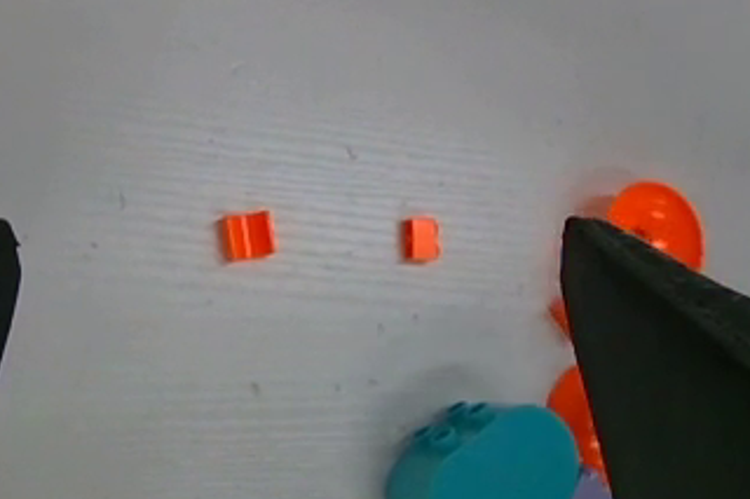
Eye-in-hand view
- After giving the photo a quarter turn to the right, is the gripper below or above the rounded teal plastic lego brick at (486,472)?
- above
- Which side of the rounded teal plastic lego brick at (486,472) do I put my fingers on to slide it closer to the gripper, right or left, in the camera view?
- right
